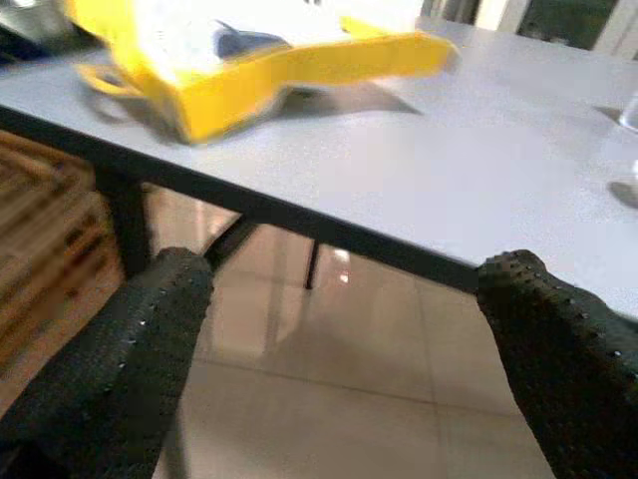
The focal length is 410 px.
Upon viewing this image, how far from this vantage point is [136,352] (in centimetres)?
6.3

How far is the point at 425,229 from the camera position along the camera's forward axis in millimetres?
203

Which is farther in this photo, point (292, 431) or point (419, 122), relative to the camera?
point (292, 431)

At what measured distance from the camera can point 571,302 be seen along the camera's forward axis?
0.071 meters

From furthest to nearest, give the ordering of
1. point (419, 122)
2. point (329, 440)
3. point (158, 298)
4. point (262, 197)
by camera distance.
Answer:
point (329, 440), point (419, 122), point (262, 197), point (158, 298)

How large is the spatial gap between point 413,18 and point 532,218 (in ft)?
1.832

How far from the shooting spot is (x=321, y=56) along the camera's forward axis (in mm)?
228

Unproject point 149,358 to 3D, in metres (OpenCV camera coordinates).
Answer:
(-0.028, 0.021, 0.067)

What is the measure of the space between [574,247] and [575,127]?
0.193 meters

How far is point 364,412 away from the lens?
2.757 ft

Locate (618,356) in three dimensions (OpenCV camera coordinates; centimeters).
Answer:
(4.5, 1.8, 6.0)

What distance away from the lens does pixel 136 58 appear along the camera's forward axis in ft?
0.690

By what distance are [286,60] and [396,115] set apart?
4.54 inches

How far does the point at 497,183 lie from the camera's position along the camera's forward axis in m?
0.249

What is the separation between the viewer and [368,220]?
0.663 feet

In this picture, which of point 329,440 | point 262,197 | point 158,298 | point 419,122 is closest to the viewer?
point 158,298

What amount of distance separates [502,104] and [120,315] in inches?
15.16

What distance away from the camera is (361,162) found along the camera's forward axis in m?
0.244

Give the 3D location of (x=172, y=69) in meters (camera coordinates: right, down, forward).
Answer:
(-0.078, -0.088, 0.215)

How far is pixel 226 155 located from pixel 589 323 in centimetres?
19.6

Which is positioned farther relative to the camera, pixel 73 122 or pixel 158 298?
pixel 73 122

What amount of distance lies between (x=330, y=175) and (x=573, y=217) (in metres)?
0.143

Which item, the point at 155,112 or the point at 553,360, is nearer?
the point at 553,360
